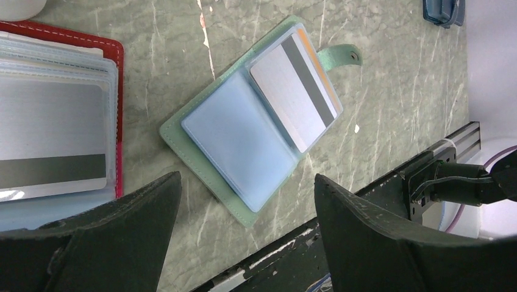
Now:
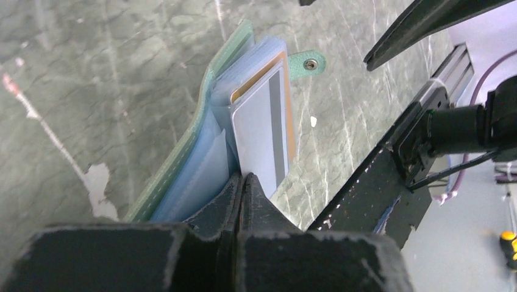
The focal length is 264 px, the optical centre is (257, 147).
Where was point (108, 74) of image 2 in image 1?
[250, 37]
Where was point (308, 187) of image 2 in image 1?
[339, 176]
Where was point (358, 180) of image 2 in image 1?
[373, 190]
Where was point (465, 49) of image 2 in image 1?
[478, 127]
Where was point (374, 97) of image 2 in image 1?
[401, 132]
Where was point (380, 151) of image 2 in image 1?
[395, 175]
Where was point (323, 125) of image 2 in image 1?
[362, 134]
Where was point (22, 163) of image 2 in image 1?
[191, 71]
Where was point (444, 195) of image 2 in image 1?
hidden
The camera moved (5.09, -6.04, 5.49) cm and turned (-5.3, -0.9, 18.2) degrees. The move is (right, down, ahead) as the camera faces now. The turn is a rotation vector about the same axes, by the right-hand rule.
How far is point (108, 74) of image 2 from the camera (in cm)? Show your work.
Match in image 1: (250, 37)
Lens distortion: small
Without the rotation = (250, 37) rotated by (5.3, 0.9, -18.2) degrees = (214, 15)
Parallax in x = 214 - 108 = 106 px
Pixels from centre = 214 - 257 = -43 px
Depth = (focal length * move right - pixels from centre * move ahead) / parallax = (264 * 5.09 - (-43) * 5.49) / 106 = (1343.76 - (-236.07)) / 106 = 1579.83 / 106 = 14.9 cm
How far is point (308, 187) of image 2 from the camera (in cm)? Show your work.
Match in image 1: (339, 176)
Lens distortion: small
Without the rotation = (339, 176) rotated by (5.3, 0.9, -18.2) degrees = (345, 124)
Parallax in y = 124 - 187 = -63 px
Pixels from centre = 124 - 147 = -23 px
Depth = (focal length * move down - pixels from centre * move ahead) / parallax = (264 * (-6.04) - (-23) * 5.49) / (-63) = (-1594.56 - (-126.27)) / (-63) = -1468.29 / (-63) = 23.3 cm
